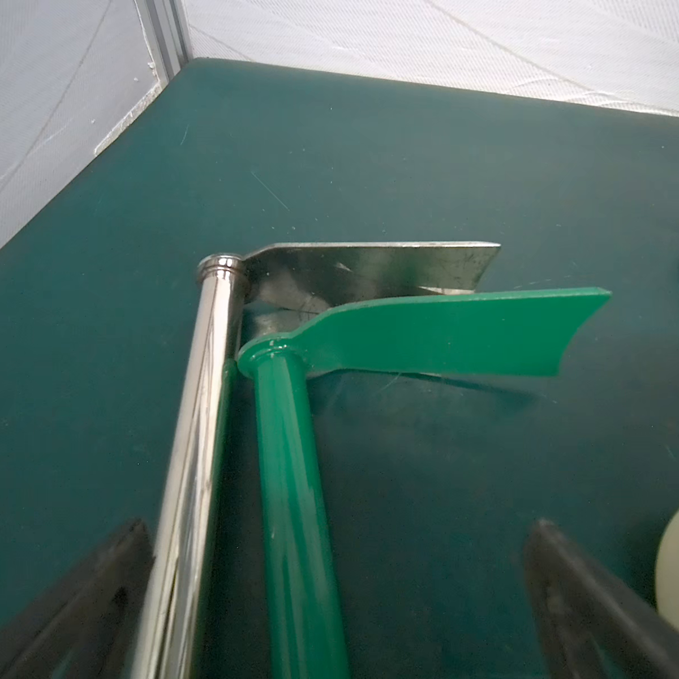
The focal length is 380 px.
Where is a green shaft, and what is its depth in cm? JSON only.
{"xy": [302, 588], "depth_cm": 11.8}
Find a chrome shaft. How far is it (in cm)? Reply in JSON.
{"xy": [170, 637], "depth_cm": 10.8}
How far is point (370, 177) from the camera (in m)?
0.28
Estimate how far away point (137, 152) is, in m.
0.30
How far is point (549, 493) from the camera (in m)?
0.15
